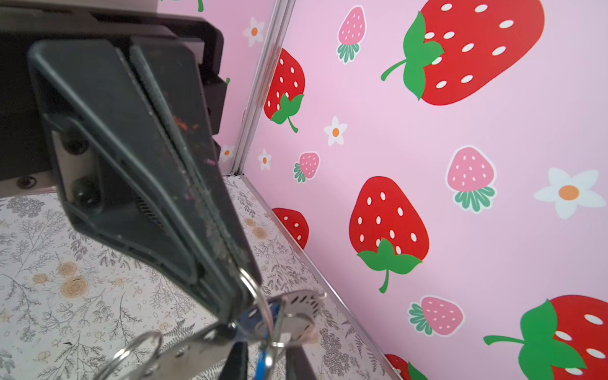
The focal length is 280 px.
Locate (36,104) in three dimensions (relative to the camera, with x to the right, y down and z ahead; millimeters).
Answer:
(-78, -23, 73)

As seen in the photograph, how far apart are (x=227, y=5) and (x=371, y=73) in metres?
0.361

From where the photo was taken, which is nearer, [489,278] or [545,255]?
[545,255]

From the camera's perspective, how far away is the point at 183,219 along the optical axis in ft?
0.220

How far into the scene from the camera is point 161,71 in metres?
0.081

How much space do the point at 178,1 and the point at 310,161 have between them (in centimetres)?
44.3

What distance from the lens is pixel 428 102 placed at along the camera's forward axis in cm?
53.5

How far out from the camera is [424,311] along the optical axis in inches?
22.19

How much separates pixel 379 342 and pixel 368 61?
0.556m

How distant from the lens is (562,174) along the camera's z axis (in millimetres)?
428

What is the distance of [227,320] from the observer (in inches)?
2.87

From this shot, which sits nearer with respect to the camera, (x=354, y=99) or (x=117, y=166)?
(x=117, y=166)

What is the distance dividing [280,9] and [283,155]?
1.122 ft

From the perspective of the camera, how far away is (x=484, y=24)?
0.474 m

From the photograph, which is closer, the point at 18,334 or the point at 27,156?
the point at 27,156

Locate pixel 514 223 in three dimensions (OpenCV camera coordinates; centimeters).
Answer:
(30.9, 4.8, 46.5)

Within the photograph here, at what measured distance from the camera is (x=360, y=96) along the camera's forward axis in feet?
2.048

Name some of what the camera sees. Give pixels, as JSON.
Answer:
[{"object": "blue-tagged key", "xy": [262, 370]}]
